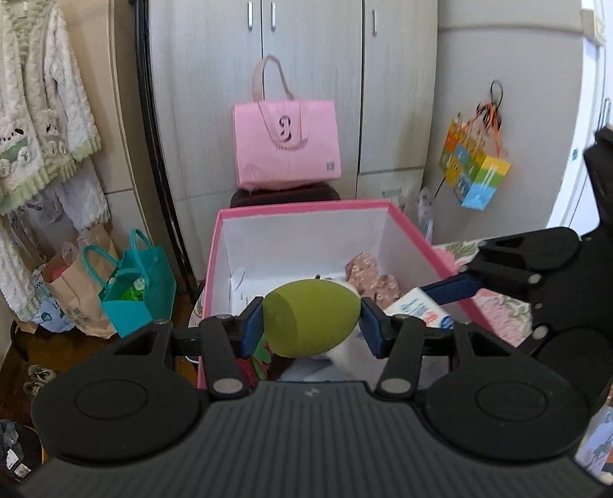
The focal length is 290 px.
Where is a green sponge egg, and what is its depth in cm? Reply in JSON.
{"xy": [309, 317], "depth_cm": 11.7}
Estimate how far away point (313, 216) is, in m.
0.326
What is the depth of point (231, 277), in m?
0.349
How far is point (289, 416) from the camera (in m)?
0.050
